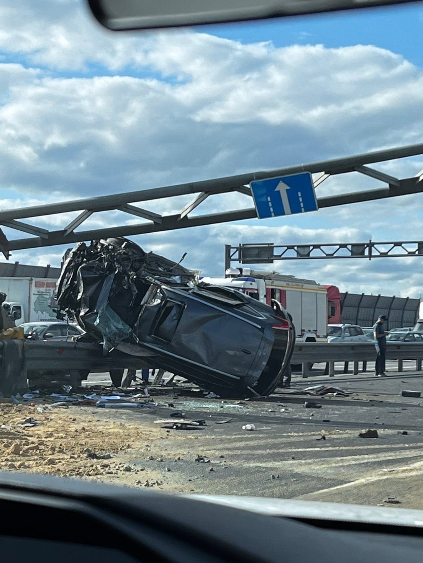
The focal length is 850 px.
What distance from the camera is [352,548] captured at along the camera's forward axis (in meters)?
1.87

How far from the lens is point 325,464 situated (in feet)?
26.5

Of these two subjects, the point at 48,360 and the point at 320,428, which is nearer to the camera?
the point at 320,428

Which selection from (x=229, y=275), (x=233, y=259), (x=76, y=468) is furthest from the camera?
(x=233, y=259)

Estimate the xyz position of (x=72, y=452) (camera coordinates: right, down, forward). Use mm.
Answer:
(-1387, 1708, 8390)

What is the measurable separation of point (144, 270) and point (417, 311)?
52616mm

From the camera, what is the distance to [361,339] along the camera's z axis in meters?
38.4

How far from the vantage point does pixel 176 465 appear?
26.0 ft

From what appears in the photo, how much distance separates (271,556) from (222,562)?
10 centimetres

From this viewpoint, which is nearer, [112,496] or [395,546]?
[112,496]

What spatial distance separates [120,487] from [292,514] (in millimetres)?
819

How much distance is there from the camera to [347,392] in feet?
58.6

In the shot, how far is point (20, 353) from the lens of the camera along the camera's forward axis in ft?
47.6

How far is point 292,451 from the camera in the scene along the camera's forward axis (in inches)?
355

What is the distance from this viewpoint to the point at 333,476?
292 inches

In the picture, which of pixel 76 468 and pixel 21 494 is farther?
pixel 76 468

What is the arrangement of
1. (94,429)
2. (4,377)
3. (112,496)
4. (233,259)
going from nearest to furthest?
(112,496), (94,429), (4,377), (233,259)

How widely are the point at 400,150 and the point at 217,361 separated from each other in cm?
491

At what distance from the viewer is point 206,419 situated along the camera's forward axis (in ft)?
39.2

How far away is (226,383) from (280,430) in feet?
13.9

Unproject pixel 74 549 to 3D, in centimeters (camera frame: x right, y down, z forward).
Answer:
(-31, 61, 190)

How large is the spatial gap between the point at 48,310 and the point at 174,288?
28.8 m

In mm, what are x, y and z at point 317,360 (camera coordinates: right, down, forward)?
(2683, 2007, 21622)
